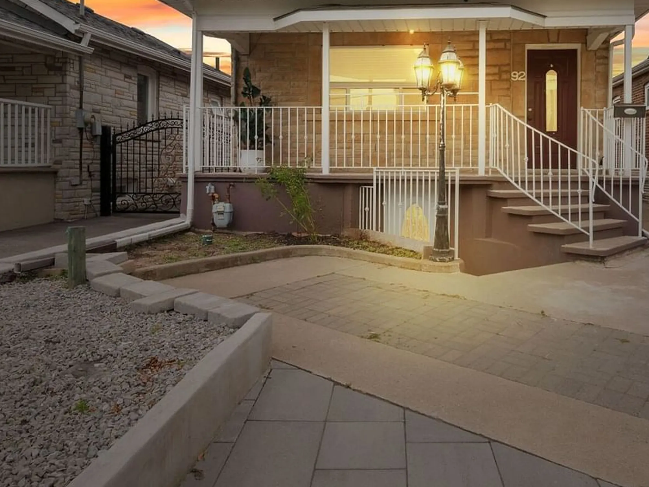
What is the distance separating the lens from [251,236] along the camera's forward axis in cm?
797

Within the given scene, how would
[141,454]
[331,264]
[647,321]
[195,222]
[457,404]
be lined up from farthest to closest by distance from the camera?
[195,222] → [331,264] → [647,321] → [457,404] → [141,454]

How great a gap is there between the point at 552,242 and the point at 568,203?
0.66 metres

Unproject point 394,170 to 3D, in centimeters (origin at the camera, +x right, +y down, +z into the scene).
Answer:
(106, -109, 754)

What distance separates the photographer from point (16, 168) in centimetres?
939

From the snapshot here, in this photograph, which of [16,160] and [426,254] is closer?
[426,254]

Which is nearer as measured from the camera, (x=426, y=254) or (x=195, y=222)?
(x=426, y=254)

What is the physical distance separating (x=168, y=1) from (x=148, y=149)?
4.63m

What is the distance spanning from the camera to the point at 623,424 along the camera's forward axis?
263 cm

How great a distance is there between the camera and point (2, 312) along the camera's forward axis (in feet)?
14.6

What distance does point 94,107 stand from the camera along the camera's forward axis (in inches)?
439

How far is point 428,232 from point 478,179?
1084 mm

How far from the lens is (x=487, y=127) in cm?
873

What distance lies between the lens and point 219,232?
27.0ft

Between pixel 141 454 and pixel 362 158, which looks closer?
pixel 141 454

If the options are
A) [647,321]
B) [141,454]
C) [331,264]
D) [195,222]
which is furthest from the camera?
[195,222]

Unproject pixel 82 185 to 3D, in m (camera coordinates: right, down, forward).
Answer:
(-4.60, -1.21, 10.93)

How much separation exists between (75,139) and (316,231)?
5569 millimetres

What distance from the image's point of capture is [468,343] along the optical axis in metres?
3.78

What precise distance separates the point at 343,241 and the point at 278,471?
17.3 ft

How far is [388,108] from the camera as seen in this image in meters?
9.53

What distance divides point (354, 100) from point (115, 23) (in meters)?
7.51

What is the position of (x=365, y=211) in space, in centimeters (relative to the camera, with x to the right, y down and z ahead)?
(66, -52, 791)
